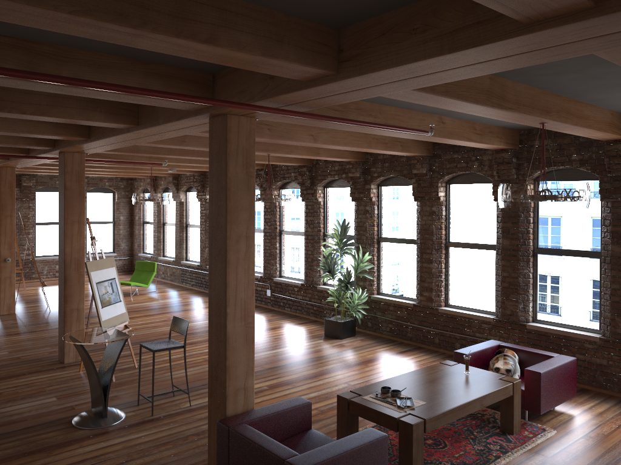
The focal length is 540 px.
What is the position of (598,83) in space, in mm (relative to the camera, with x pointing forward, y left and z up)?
(4606, -2472, 1069)

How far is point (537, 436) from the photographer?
17.6ft

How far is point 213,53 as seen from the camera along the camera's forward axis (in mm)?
2797

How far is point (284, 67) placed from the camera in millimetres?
3075

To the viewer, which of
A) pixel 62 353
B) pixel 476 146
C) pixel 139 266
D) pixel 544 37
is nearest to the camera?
pixel 544 37

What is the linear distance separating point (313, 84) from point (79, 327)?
6.22 m

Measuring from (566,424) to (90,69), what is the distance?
5726mm

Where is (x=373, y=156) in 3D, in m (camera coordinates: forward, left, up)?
(9.59, -1.13, 0.91)

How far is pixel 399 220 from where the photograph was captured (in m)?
9.45

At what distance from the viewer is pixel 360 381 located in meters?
7.07

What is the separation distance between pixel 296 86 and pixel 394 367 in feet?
17.6

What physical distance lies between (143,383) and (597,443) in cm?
526

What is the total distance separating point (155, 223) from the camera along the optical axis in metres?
16.6

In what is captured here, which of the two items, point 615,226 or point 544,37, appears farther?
point 615,226

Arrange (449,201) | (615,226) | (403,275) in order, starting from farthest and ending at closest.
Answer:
(403,275), (449,201), (615,226)

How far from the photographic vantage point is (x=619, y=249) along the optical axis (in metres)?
6.56

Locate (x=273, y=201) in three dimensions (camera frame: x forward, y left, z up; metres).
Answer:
(8.11, 0.55, 0.09)

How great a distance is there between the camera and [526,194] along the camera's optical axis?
4.84 m

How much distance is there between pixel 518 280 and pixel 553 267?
1.64ft

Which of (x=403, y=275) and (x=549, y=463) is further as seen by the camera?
(x=403, y=275)

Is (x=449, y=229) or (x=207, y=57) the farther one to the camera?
(x=449, y=229)

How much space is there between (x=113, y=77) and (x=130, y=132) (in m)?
1.92

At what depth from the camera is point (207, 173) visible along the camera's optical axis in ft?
46.1
